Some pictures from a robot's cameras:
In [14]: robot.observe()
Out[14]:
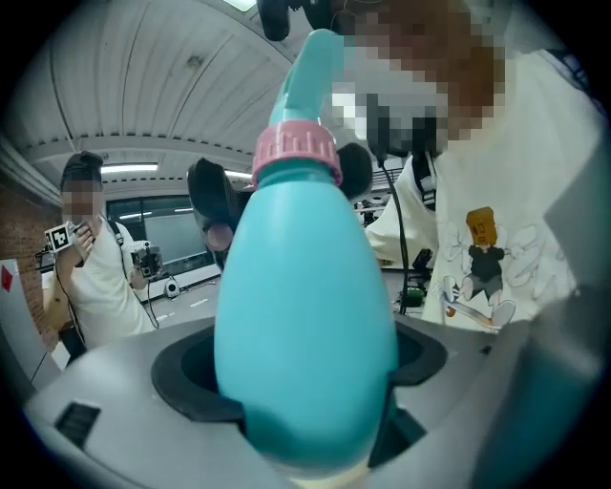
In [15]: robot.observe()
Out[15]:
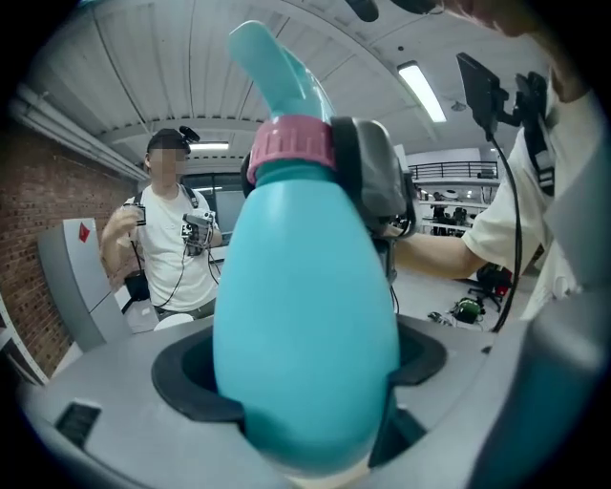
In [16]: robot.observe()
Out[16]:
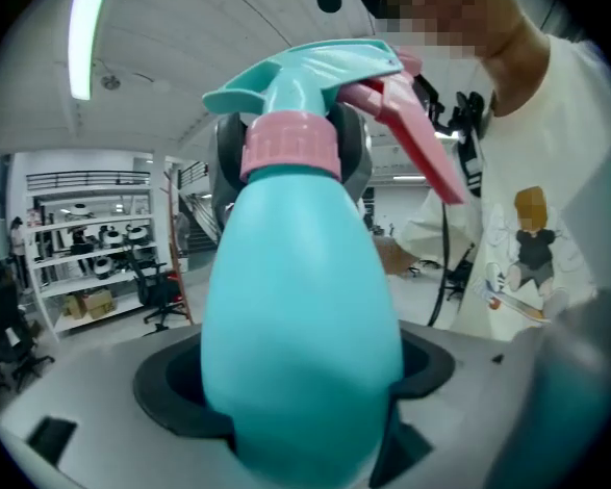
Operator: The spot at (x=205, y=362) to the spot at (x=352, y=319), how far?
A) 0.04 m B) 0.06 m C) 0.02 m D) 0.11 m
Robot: D
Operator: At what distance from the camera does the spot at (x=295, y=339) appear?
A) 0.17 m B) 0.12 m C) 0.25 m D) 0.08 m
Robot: D
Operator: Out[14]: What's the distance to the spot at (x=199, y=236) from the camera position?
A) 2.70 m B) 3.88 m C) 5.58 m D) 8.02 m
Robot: B
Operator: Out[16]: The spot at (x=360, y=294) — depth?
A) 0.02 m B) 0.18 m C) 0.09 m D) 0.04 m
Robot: C
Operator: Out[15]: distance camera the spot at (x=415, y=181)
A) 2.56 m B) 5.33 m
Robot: A
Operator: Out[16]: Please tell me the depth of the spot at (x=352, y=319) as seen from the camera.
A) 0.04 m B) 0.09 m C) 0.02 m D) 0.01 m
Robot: B
